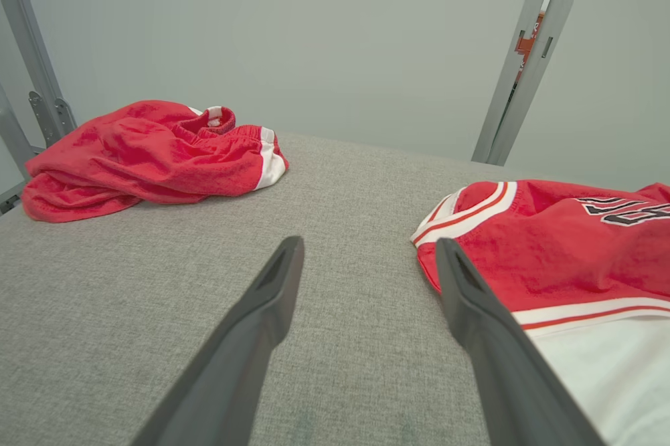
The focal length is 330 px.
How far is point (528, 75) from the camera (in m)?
0.606
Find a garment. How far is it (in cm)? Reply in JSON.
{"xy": [161, 152], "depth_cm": 25.7}
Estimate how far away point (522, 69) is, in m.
0.604
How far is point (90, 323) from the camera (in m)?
0.179
